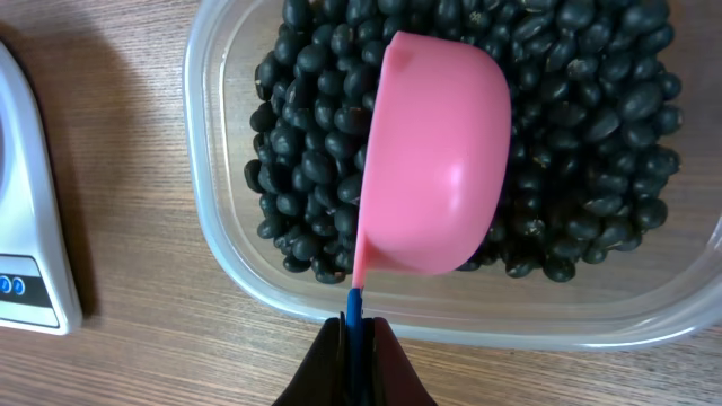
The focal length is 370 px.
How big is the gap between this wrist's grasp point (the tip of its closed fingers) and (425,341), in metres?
0.11

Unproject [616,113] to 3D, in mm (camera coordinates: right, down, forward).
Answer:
(78, -27, 109)

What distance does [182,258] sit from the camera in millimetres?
228

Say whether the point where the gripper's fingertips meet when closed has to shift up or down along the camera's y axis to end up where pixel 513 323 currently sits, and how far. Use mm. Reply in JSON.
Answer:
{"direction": "down", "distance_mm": 23}

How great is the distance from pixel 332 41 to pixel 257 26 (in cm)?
8.4

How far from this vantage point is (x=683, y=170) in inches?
5.68

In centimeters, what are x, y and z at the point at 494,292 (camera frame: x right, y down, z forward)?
(6.6, 4.3, 17.5)

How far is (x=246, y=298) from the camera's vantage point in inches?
8.60

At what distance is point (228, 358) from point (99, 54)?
0.20 m

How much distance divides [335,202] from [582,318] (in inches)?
5.03

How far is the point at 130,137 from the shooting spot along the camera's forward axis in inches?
8.76

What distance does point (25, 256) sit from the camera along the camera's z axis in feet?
0.78

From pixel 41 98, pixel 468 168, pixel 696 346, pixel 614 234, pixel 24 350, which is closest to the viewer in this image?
pixel 468 168

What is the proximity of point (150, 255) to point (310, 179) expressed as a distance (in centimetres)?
16.5

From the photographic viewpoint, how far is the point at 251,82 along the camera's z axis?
0.626 feet

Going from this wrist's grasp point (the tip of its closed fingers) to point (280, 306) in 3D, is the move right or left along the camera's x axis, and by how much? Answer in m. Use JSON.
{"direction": "left", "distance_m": 0.042}

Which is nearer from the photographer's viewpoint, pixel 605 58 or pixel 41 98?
pixel 605 58

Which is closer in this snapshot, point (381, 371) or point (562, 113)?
point (381, 371)

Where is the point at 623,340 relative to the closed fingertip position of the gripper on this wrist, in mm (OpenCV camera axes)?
(70, 2, 1)

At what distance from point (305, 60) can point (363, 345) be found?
0.304ft

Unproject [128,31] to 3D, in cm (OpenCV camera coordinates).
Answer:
(-13.3, -9.9, 20.9)

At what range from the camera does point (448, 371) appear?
0.19 metres

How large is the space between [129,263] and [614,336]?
0.26 m

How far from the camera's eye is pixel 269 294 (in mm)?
204

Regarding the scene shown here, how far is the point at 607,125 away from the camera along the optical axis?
109 millimetres

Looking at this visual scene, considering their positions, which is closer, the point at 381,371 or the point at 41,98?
the point at 381,371

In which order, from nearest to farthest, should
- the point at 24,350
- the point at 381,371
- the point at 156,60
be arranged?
1. the point at 381,371
2. the point at 156,60
3. the point at 24,350
